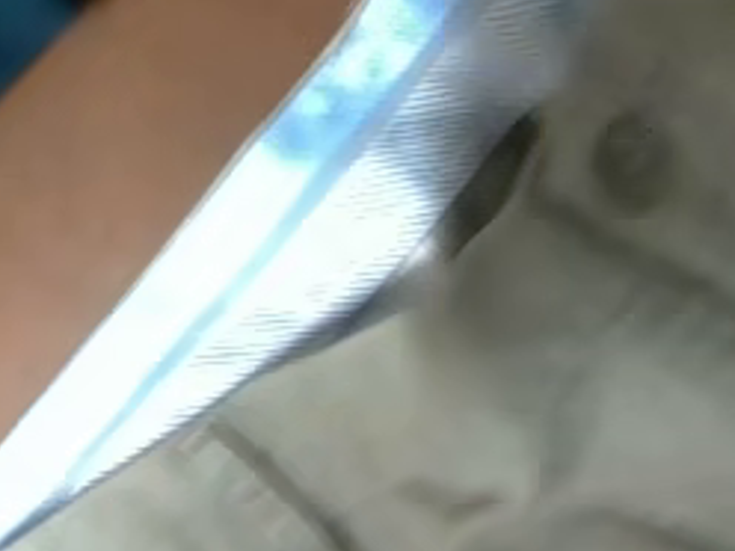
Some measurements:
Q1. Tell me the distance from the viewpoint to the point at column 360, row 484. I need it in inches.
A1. 8.4 in.

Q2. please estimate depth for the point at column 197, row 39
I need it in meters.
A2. 0.206 m.

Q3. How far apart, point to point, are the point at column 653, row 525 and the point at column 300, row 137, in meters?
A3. 0.113 m.

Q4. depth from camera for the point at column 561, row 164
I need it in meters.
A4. 0.202 m.

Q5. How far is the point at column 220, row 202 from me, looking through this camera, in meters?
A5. 0.209 m.

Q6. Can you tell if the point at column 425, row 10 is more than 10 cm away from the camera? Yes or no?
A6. Yes.

